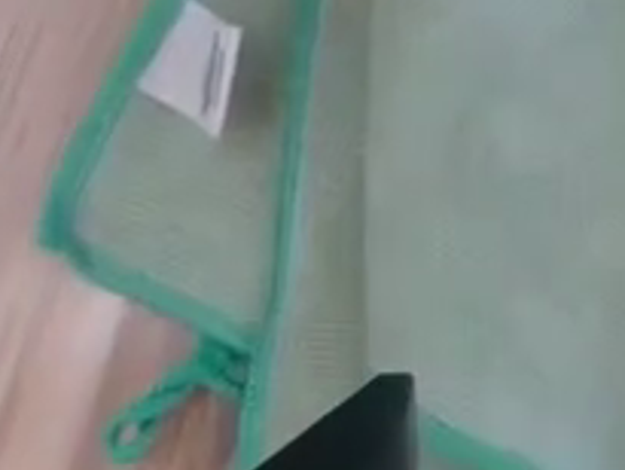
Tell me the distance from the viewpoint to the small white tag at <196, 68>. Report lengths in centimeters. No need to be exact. It's roughly 24 cm from the lens.
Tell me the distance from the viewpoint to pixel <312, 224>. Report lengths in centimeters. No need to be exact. It's roughly 24 cm from the lens.
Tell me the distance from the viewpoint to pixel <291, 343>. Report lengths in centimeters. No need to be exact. It's roughly 23 cm from the lens.
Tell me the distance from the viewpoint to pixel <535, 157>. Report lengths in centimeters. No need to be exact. It's roughly 23 cm from the lens.
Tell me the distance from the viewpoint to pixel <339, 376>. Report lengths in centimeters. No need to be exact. It's roughly 23 cm from the lens.
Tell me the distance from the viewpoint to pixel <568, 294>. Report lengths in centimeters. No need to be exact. It's roughly 23 cm from the lens.
